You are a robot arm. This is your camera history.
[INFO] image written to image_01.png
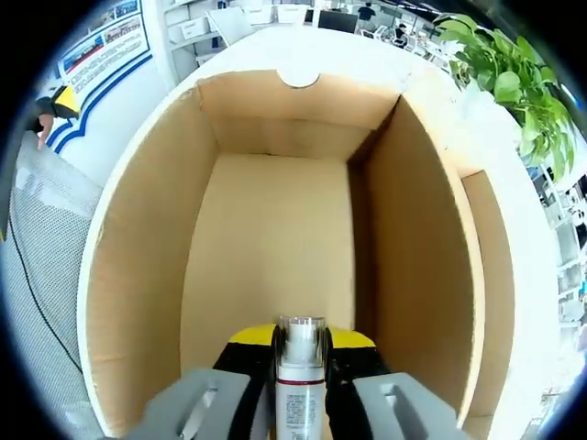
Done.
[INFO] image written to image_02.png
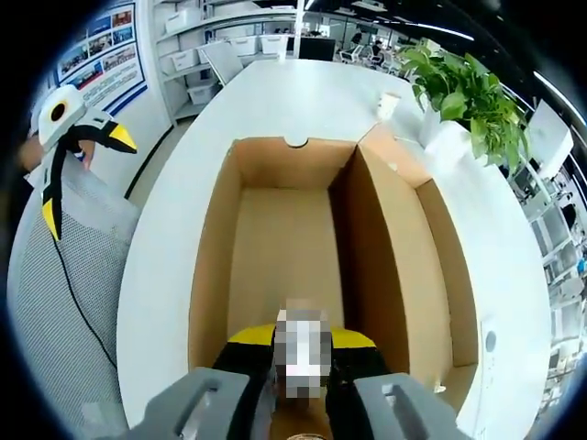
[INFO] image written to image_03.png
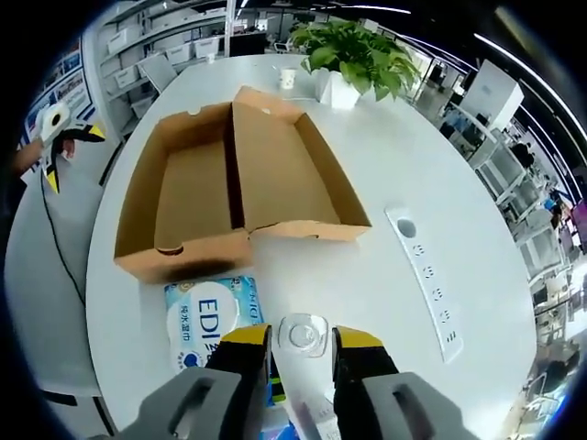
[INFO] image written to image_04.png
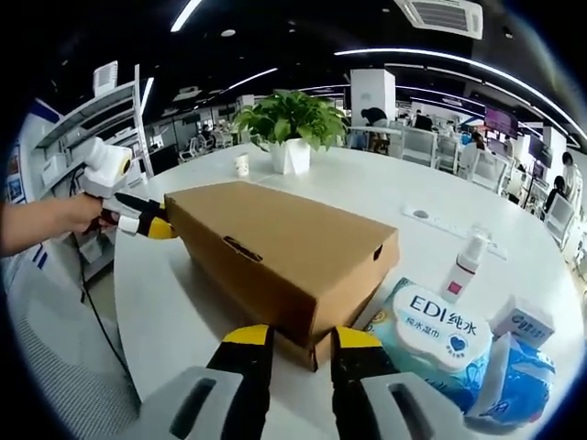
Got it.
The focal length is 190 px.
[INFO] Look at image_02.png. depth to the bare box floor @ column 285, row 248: 9.3 inches.
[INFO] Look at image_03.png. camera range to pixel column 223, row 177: 11.8 inches.
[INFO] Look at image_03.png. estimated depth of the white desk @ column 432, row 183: 15.5 inches.
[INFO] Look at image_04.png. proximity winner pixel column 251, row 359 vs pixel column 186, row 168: Pixel column 251, row 359.
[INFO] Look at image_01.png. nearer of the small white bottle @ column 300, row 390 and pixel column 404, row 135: The small white bottle @ column 300, row 390.
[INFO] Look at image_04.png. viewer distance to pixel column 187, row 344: 7.1 inches.
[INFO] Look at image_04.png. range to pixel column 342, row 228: 5.9 inches.
